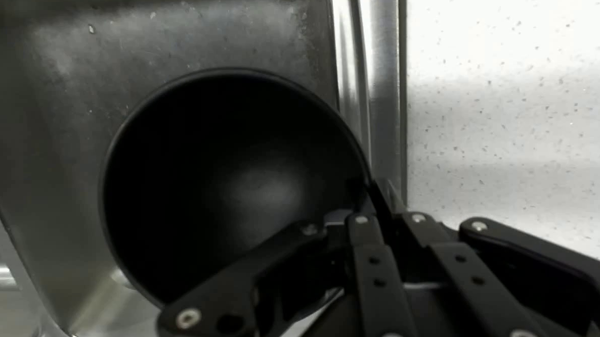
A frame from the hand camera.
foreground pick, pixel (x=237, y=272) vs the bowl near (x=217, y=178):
Pixel (x=237, y=272)
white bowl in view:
No
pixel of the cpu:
No cpu visible
